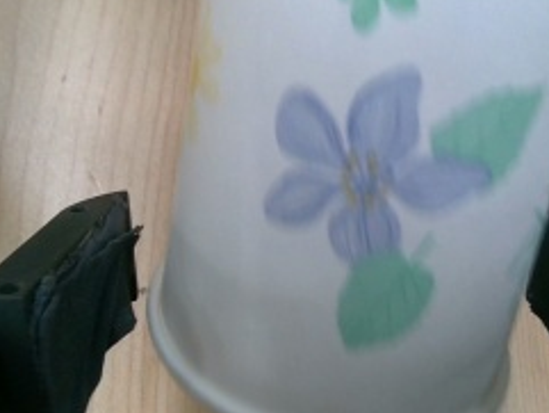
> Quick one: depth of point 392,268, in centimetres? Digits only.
6.4
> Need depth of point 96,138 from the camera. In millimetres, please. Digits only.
175
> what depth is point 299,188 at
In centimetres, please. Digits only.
6.3
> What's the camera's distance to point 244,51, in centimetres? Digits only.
6.4
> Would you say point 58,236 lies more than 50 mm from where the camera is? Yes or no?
Yes
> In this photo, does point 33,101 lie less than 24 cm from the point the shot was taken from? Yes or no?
Yes
